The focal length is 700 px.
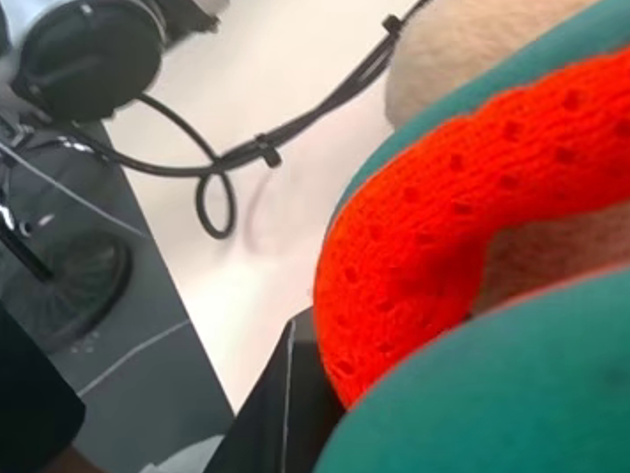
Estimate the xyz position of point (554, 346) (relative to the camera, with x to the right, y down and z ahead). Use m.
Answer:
(0.018, 0.008, 0.052)

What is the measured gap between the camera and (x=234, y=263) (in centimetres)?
39.1

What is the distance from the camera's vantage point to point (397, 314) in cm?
6.2

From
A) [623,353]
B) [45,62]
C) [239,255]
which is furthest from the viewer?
[239,255]

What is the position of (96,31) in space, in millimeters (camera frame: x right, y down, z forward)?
(-87, -82, 283)

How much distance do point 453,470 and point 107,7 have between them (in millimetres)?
270

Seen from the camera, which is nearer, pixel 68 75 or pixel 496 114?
pixel 496 114

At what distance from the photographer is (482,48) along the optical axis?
8.0cm

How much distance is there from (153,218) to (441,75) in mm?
389

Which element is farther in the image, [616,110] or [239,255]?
[239,255]

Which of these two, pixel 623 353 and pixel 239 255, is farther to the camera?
pixel 239 255

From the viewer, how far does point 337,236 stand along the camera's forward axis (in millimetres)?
64

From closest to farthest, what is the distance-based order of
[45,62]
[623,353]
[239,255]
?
[623,353] < [45,62] < [239,255]

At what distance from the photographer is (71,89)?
0.294 m

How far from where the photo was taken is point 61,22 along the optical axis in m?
0.278

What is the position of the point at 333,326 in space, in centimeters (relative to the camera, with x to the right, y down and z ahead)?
(0.2, 0.9, 6.5)

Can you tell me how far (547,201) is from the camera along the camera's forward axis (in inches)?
2.25

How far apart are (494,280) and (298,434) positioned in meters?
0.023

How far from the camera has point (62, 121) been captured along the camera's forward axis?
306 mm

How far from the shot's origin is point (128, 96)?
12.14 inches

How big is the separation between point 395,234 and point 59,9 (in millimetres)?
257

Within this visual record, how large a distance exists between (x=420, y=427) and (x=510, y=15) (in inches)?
1.97
